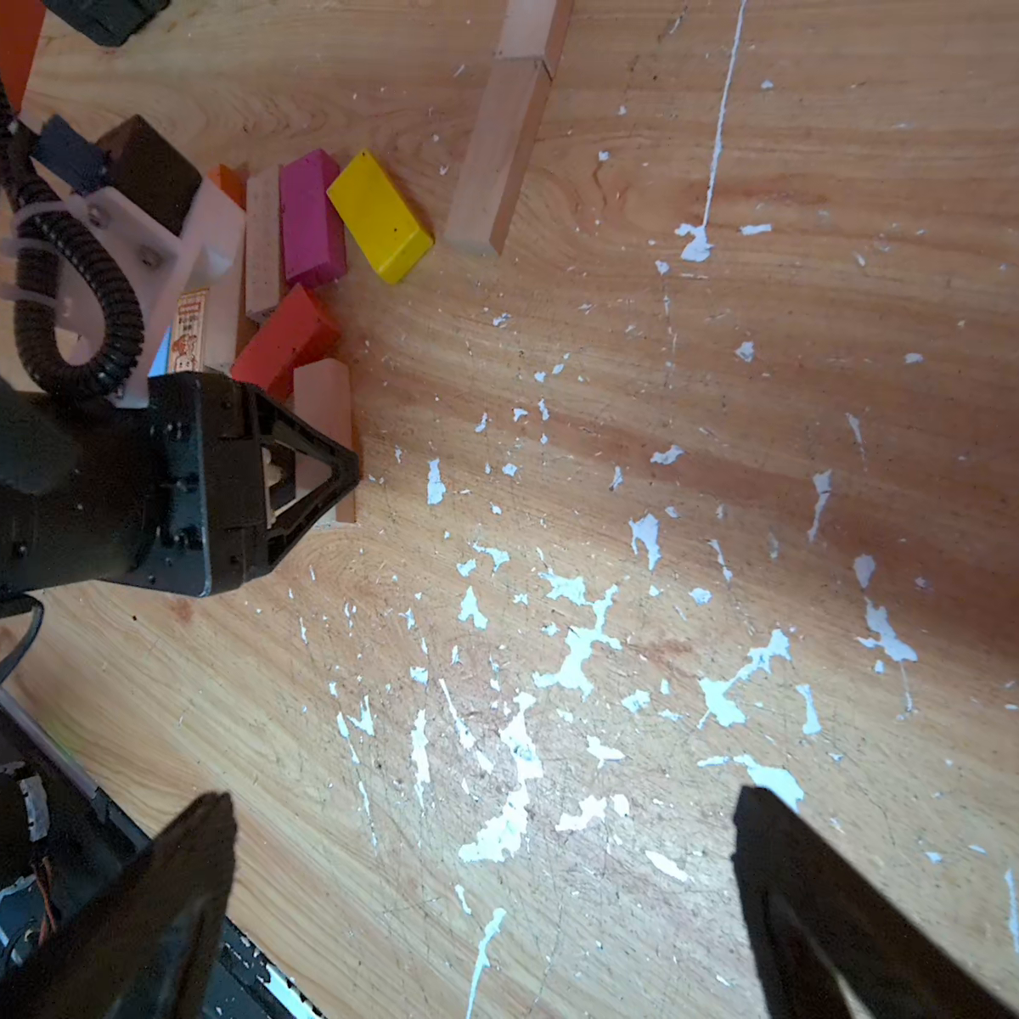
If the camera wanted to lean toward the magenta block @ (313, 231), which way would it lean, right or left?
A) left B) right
A
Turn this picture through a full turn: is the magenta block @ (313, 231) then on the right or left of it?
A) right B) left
B
